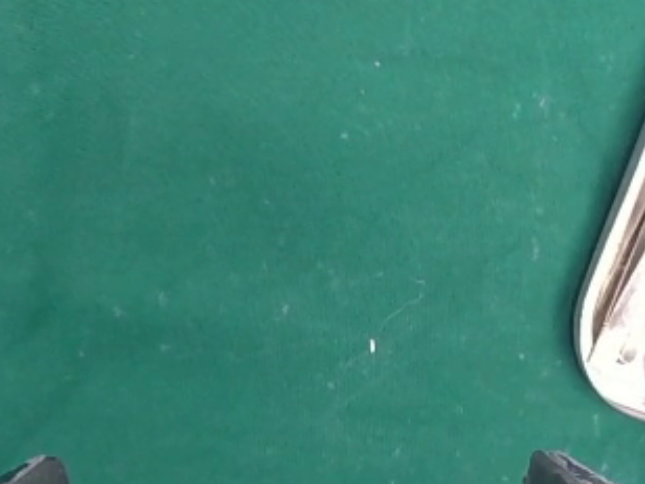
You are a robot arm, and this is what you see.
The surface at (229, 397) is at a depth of 24.4 centimeters.
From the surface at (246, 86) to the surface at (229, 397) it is 9.0 centimeters.
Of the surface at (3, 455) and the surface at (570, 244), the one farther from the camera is the surface at (570, 244).
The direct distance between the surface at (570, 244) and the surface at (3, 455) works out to 18.7 centimeters.
